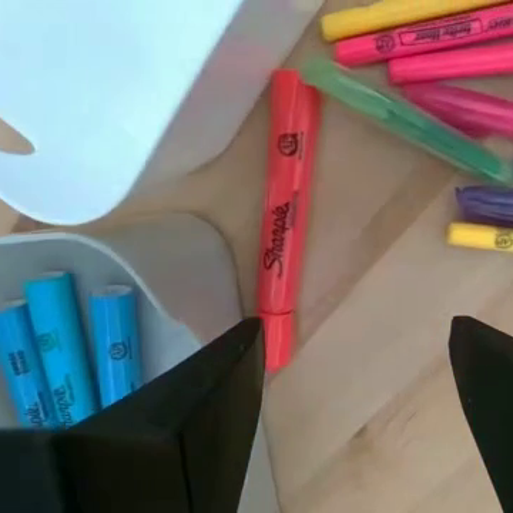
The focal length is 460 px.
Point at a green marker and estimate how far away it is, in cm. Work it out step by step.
Pixel: (399, 116)
Endpoints: (306, 63), (511, 179)
Apparent span = sqrt((511 - 306)^2 + (179 - 63)^2) = 236 px
Real span: about 8.6 cm
Distance = focal length * real span / apparent span = 460 * 8.6 / 236 = 16.8 cm
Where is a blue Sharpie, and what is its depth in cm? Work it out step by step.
Pixel: (114, 322)
Endpoints: (95, 347), (139, 343)
Apparent span = sqrt((139 - 95)^2 + (347 - 343)^2) = 44 px
Real span: about 1.8 cm
Distance = focal length * real span / apparent span = 460 * 1.8 / 44 = 18.8 cm
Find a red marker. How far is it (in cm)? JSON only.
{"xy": [295, 97], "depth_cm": 16.5}
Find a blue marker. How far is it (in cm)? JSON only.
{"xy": [52, 289], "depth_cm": 19.7}
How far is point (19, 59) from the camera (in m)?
0.15
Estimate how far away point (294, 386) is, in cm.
21.4
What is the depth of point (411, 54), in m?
0.17
